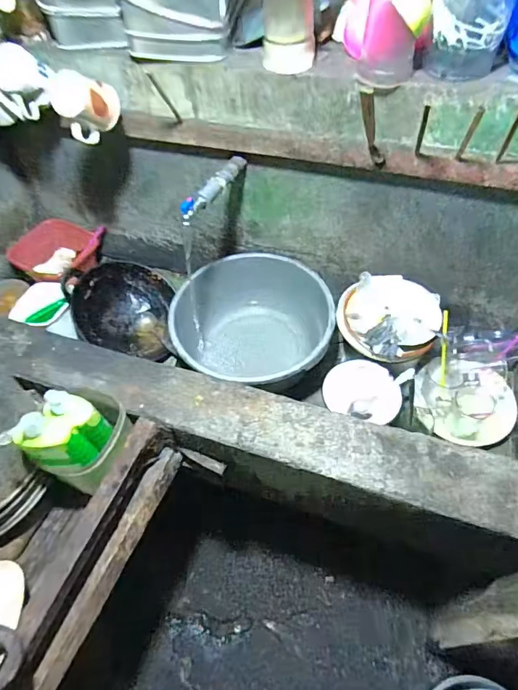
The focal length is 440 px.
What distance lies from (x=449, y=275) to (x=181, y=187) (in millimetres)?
675

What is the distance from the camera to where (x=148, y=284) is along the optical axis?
1250mm

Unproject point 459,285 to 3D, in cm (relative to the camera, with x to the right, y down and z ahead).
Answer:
(47.1, -13.9, 102.3)

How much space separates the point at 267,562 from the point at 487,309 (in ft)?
3.33

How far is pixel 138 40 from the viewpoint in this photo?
2.777 feet

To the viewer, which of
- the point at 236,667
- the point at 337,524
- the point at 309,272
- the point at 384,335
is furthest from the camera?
the point at 337,524

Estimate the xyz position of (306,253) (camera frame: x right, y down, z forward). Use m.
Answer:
(0.120, -0.232, 1.101)

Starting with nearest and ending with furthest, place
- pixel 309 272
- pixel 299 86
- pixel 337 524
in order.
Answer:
pixel 299 86 < pixel 309 272 < pixel 337 524

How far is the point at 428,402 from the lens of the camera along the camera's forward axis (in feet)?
3.21

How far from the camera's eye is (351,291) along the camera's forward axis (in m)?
0.98

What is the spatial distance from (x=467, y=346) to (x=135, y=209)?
0.94 m

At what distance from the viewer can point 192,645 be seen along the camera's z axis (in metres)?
1.30

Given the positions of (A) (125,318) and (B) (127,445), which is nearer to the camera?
(B) (127,445)

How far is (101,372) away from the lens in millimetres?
923

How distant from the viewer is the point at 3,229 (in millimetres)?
1270

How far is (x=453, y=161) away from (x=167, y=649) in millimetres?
1477

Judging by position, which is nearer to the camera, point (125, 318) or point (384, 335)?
point (384, 335)

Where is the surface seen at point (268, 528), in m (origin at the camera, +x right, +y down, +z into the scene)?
(0.033, 0.614, 1.453)

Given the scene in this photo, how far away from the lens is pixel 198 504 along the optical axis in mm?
1478

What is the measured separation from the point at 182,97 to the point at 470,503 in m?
0.94

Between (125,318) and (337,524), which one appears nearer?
(125,318)

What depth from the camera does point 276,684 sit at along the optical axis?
4.040ft

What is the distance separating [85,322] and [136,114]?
526mm
